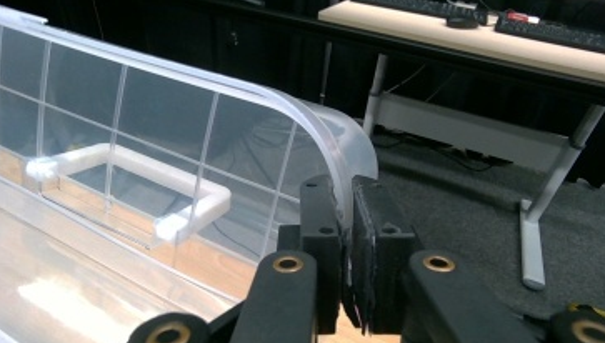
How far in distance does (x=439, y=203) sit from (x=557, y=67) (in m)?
0.822

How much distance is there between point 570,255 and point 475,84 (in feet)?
2.632

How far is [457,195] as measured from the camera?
161.2 centimetres

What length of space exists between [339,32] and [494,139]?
0.837 meters

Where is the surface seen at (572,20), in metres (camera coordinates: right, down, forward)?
(0.890, -0.498, 1.177)

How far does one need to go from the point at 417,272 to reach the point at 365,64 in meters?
1.874

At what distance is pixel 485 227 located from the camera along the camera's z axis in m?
1.456

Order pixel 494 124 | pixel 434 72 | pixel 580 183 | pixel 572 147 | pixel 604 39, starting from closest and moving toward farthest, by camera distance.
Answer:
pixel 604 39, pixel 572 147, pixel 494 124, pixel 434 72, pixel 580 183

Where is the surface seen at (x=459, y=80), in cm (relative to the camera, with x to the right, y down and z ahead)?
(69.9, -40.5, 160.5)

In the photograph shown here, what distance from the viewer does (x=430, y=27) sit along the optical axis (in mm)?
1014

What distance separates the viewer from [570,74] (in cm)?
78.8

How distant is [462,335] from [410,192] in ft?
5.334

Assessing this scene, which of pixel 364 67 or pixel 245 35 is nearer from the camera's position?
pixel 245 35

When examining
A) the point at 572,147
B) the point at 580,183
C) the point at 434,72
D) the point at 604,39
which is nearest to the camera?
the point at 604,39

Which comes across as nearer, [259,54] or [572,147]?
[572,147]

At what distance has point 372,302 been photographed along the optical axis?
77 millimetres

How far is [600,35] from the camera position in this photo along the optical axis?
107.3 cm

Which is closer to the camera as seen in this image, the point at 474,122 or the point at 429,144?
the point at 474,122

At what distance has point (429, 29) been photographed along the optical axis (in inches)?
39.39

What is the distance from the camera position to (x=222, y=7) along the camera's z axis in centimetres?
108.6

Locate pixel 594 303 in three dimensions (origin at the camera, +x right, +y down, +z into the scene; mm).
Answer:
(996, 452, 1194)

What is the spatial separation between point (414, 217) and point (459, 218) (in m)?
0.195

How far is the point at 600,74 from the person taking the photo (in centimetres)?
80.6
